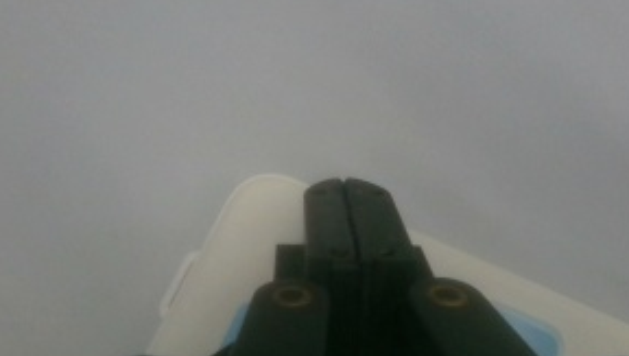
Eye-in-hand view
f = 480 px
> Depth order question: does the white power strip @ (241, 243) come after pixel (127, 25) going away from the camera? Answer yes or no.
No
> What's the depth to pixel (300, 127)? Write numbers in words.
Sixteen centimetres
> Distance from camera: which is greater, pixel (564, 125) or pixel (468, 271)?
Pixel (564, 125)
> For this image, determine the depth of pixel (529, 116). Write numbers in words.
Sixteen centimetres
